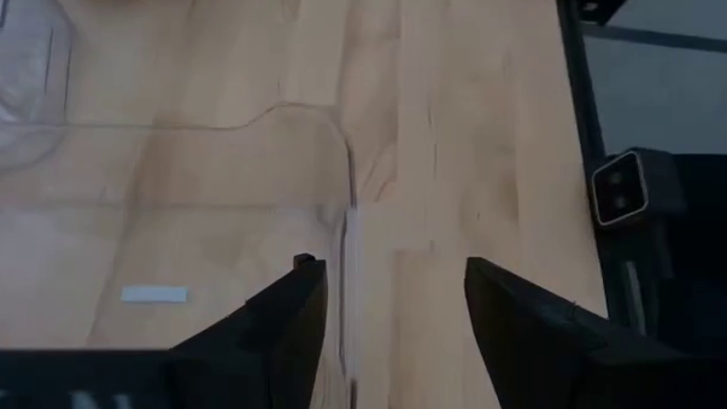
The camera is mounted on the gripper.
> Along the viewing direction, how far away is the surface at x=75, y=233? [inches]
10.3 inches
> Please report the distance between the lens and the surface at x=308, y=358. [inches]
3.2 inches
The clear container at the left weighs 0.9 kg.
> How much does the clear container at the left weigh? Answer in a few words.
0.9 kg
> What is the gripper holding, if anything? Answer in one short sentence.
The gripper isn't holding anything between its fingers.
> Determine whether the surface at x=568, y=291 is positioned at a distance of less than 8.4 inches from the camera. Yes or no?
no
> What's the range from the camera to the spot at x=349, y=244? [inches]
10.8 inches
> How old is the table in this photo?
The photo can't show how old the table is.
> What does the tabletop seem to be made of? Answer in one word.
Wood
